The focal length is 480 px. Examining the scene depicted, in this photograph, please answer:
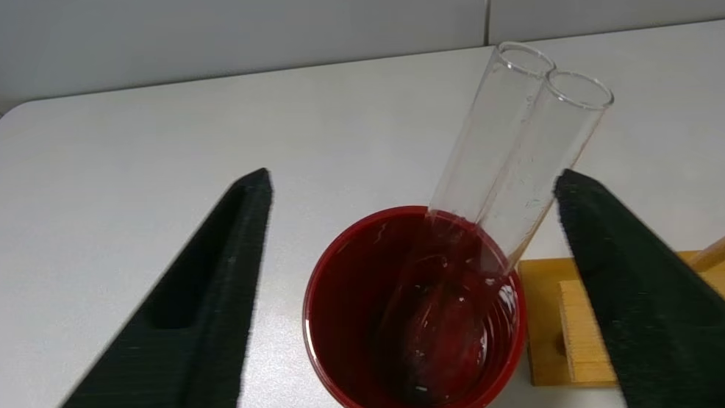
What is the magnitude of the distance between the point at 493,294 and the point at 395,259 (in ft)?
0.170

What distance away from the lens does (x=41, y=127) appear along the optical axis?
386 millimetres

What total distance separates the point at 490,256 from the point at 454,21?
0.191m

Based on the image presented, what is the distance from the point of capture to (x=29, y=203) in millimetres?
357

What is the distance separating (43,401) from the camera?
0.293 meters

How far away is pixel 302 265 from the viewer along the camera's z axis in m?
0.292

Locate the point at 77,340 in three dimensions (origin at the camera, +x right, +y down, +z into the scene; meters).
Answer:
(-0.181, 0.087, 0.304)

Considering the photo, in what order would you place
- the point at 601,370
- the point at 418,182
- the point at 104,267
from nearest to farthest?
the point at 601,370 → the point at 418,182 → the point at 104,267

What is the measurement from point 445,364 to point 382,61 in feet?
0.699

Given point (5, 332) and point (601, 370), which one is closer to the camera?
point (601, 370)

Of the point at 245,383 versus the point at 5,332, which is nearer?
the point at 245,383

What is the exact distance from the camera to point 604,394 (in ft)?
0.755

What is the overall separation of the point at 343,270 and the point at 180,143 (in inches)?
8.09

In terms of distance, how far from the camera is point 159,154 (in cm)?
35.0

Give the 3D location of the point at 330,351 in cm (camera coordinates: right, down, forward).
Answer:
(-1.3, 6.1, 19.9)

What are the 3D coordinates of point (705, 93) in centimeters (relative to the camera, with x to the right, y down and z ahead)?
(21.1, -6.8, 28.2)

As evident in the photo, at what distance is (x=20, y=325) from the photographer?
31.7cm

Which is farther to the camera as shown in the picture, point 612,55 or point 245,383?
point 612,55

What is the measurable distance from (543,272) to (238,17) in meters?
0.247

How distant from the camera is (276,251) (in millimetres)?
300

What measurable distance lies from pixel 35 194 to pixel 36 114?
78 mm

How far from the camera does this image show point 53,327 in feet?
1.023

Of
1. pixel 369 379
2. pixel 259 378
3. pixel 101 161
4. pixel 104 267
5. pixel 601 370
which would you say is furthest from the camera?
pixel 101 161
